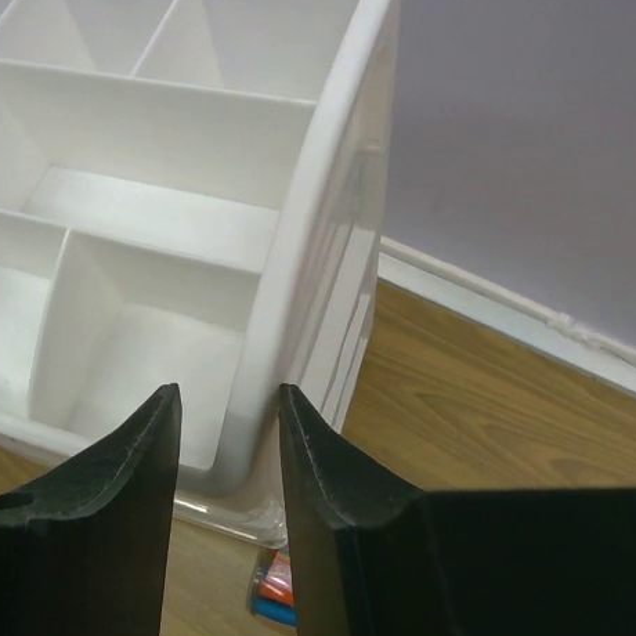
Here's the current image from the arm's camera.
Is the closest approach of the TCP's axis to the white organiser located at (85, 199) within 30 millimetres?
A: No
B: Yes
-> A
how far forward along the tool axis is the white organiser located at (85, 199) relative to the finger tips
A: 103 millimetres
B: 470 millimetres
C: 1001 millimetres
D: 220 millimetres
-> A
